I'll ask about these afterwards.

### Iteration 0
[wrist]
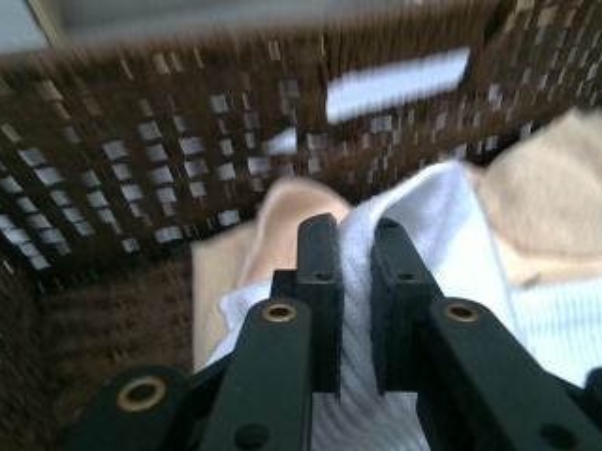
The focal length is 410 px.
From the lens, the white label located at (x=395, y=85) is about 0.182 m away.
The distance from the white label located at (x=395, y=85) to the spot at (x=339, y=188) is 0.061 m.
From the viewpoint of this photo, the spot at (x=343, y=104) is 0.179 m away.

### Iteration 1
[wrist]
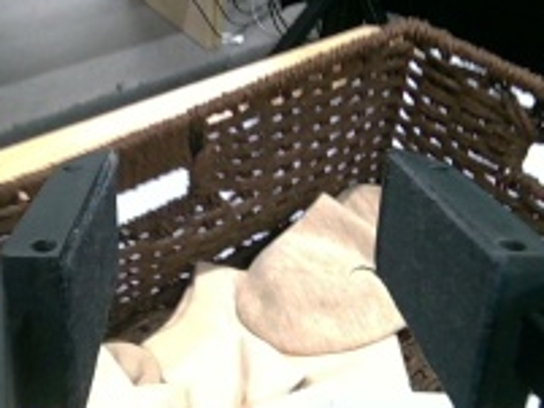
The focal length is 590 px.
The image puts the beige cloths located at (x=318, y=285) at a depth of 0.305 m.

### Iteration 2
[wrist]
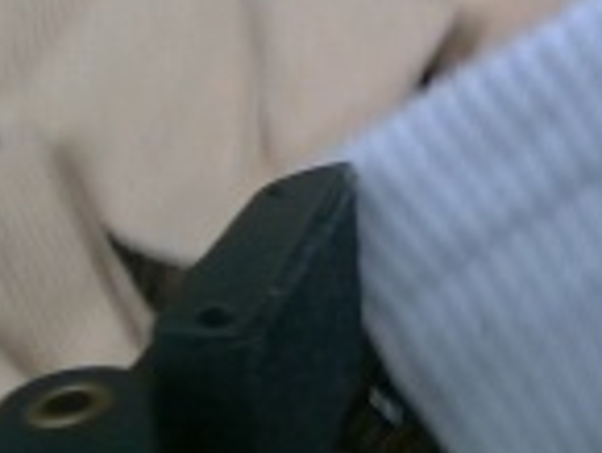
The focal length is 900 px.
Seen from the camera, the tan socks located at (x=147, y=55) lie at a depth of 0.130 m.
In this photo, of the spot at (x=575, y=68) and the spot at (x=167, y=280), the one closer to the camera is the spot at (x=575, y=68).
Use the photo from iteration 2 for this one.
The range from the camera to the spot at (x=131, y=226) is 0.126 m.

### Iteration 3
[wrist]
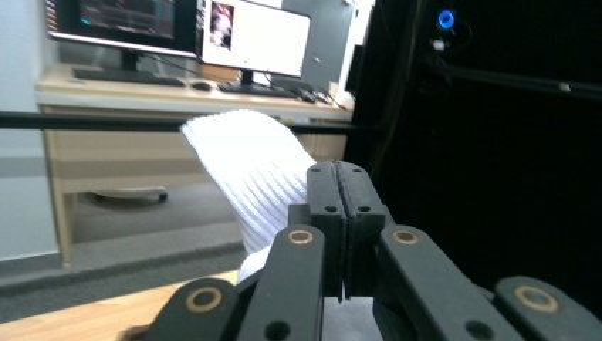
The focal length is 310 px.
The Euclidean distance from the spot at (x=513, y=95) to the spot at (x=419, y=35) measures 0.468 m.
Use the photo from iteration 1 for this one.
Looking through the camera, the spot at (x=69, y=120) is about 1.428 m away.
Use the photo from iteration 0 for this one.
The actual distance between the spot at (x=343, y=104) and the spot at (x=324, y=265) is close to 0.115 m.
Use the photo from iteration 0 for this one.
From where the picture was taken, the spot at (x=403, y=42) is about 0.165 m away.
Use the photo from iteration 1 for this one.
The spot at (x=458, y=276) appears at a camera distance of 0.083 m.
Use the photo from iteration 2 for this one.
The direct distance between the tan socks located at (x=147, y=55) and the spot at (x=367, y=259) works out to 0.052 m.
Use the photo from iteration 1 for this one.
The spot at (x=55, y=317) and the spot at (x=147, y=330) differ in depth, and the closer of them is the spot at (x=55, y=317).
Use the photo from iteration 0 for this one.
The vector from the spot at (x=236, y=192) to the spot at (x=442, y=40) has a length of 0.113 m.
